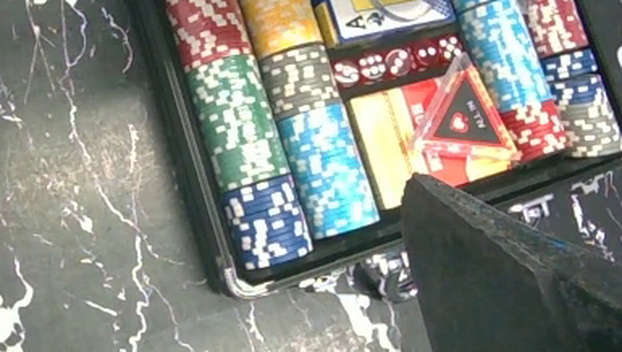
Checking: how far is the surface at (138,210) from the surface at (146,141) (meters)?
About 0.039 m.

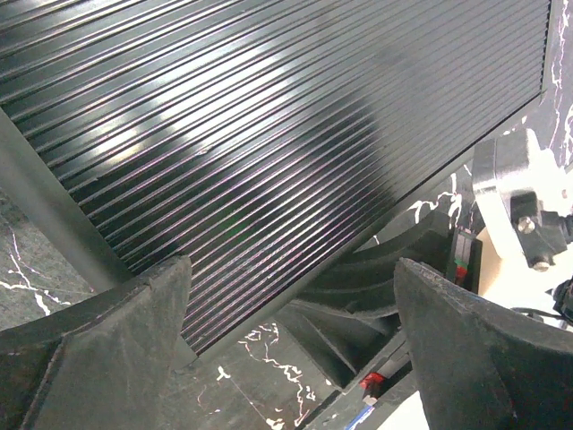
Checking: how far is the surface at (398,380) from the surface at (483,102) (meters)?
About 0.165 m.

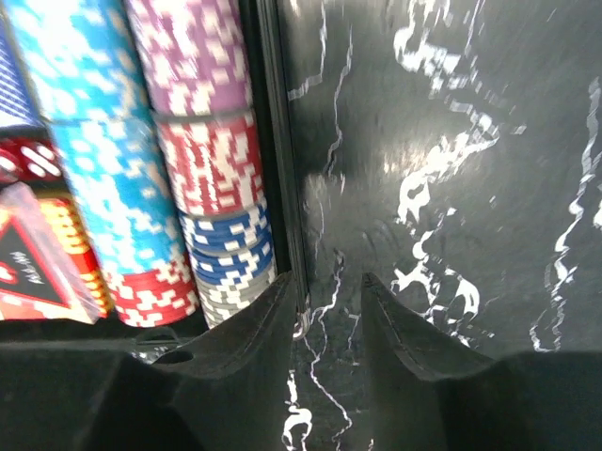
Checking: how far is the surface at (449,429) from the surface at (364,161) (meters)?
About 0.170 m.

